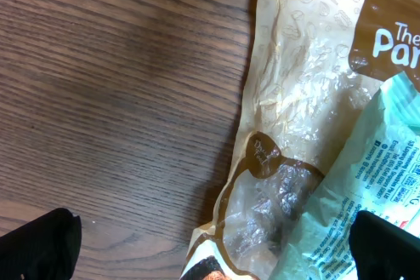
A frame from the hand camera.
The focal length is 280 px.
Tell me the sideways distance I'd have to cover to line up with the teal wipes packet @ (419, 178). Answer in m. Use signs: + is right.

0.072

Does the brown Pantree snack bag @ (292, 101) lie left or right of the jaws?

right

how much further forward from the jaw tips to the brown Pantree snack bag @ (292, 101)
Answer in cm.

4.4

